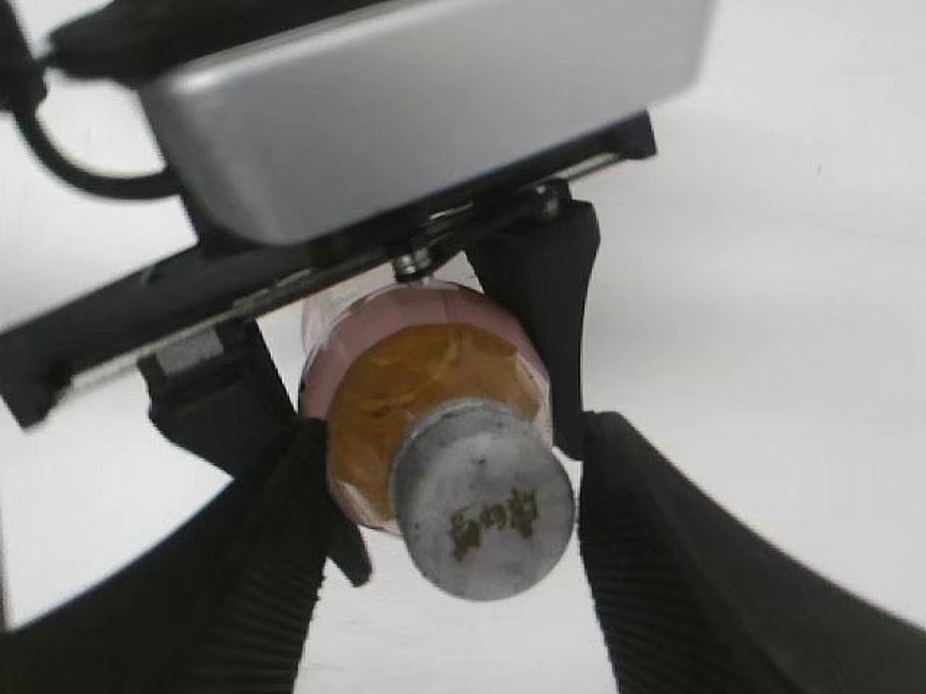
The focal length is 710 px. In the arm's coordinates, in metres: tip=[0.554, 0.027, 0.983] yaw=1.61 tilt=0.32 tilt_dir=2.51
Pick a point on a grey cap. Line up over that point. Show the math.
Grey cap: at (483, 503)
Going straight down, the gripper lands at: (459, 469)
Offset right in the image ≈ 0.002 m
Offset up in the image ≈ -0.002 m
Image right, in the arm's axes = (cos(yaw), sin(yaw)) = (cos(1.61), sin(1.61)) = (-0.039, 0.999)
Image up, in the arm's axes = (-sin(yaw), cos(yaw)) = (-0.999, -0.039)
Move = offset right · image right + offset up · image up = 0.002 · (-0.039, 0.999) + (-0.002) · (-0.999, -0.039) = (0.002, 0.002) m
New position = tip + move = (0.554, 0.027) + (0.002, 0.002) = (0.556, 0.029) m
Length of the move = √(0.002² + 0.002²) = 0.003 m
Lined up to begin with (within 0.02 m)? 0.003 < 0.02, so yes
